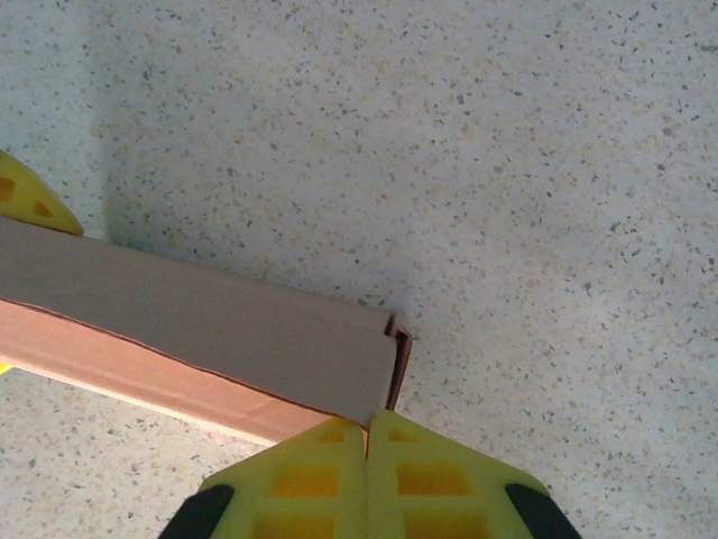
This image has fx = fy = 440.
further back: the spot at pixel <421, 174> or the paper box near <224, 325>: the spot at pixel <421, 174>
